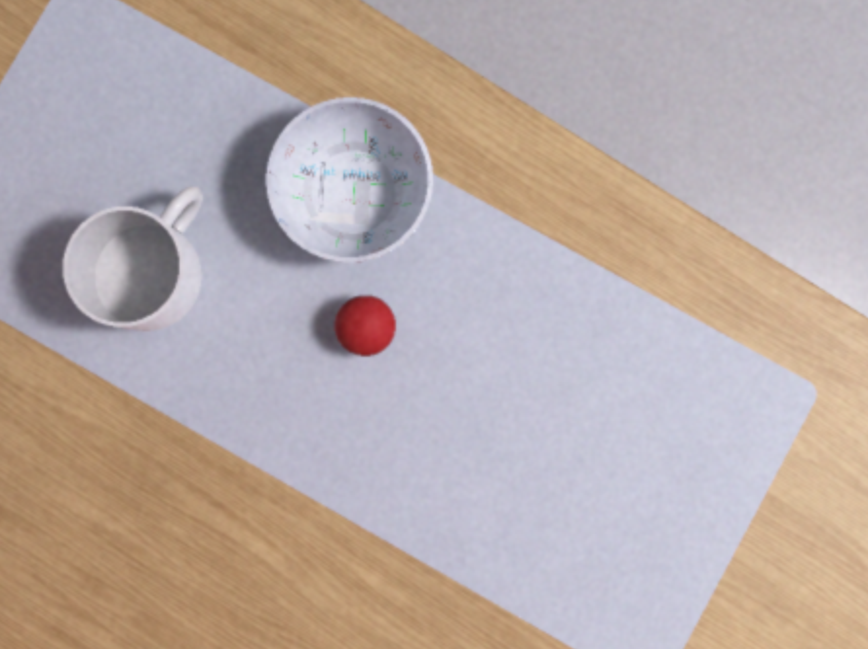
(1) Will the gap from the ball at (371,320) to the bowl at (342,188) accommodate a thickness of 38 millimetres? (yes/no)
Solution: No
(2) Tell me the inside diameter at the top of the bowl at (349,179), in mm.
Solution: 106
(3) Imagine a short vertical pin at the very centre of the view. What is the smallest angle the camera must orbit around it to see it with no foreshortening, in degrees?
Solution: 87
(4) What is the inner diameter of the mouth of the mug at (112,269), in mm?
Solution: 74
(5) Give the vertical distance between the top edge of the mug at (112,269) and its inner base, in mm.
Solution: 71
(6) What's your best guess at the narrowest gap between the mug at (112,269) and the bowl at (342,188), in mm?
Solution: 48
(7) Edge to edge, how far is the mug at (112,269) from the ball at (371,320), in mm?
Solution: 100
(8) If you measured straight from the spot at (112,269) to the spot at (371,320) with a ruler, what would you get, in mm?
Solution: 194
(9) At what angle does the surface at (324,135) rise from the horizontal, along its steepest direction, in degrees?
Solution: 61
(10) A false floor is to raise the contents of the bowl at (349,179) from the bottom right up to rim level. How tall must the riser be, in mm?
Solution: 55
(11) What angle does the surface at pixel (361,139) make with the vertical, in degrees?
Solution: 36
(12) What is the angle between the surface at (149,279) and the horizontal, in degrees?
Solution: 0
